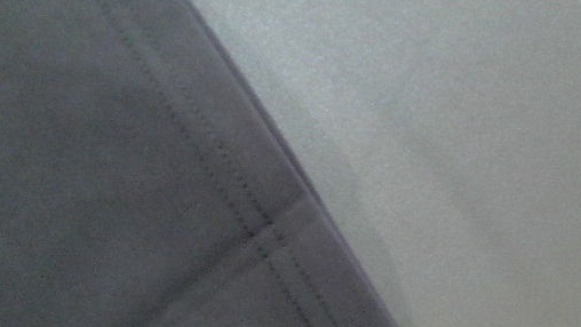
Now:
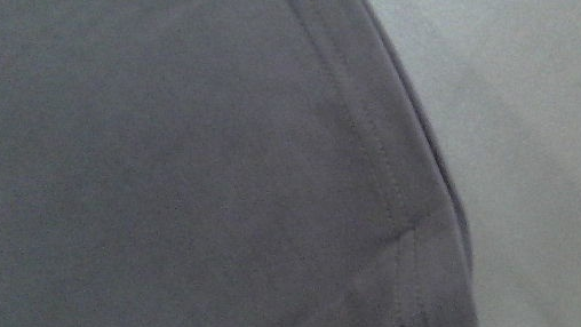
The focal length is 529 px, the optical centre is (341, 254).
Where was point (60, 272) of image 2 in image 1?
out of view
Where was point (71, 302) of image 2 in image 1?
out of view
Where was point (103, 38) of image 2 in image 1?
out of view
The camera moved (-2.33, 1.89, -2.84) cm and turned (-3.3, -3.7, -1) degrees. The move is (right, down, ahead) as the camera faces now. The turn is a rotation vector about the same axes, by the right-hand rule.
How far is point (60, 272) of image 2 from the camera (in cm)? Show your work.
Same point in image 1: out of view, so can't triangulate
Depth ≈ 19.0 cm
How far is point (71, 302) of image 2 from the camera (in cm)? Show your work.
Same point in image 1: out of view, so can't triangulate
Depth ≈ 18.9 cm
